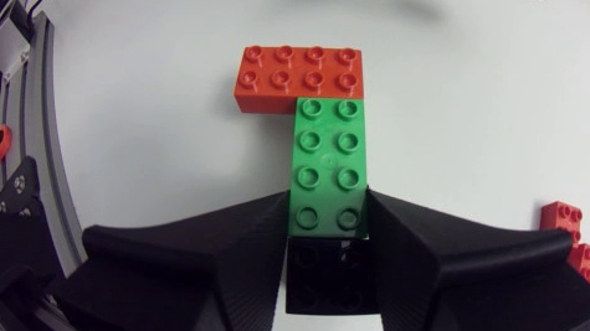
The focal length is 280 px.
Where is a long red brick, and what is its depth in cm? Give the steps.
Location: (299, 72)
Edges: (236, 79), (362, 79)
Apparent size = 362 − 236 = 126 px
True size ≈ 6.3 cm
Depth = focal length × true size ÷ apparent size = 280 × 6.3 ÷ 126 = 14.0 cm
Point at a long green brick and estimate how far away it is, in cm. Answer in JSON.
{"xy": [327, 158], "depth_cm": 12.3}
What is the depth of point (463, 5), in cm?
26.3
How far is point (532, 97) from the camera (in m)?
0.212
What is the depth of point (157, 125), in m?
0.183
